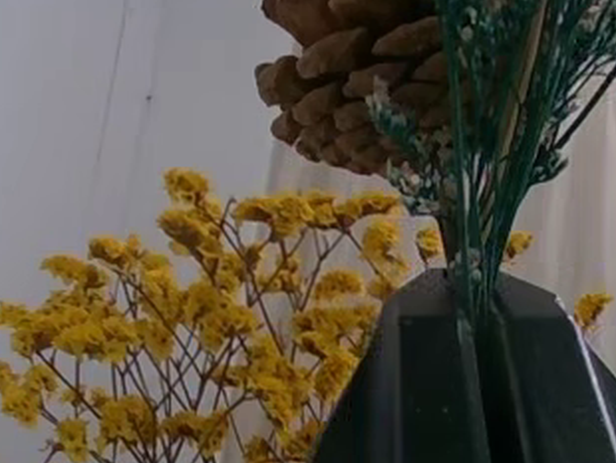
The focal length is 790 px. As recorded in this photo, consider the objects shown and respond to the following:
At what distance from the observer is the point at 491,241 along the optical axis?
0.08 meters

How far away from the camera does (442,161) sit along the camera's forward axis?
0.08 metres

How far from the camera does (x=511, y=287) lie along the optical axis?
0.272ft

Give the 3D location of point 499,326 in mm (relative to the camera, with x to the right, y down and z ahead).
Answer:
(19, 9, 76)

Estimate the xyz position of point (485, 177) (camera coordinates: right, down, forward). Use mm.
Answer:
(18, -5, 79)

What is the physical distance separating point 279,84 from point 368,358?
0.06m

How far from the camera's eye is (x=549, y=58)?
0.263 feet

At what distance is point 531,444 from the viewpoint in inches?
2.50

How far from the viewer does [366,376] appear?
7.4cm

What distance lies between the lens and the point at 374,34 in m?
0.11

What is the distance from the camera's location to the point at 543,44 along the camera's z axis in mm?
80

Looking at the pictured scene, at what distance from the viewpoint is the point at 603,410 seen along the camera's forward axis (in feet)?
0.22

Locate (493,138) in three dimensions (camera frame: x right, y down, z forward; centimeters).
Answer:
(1.9, -1.0, 8.0)
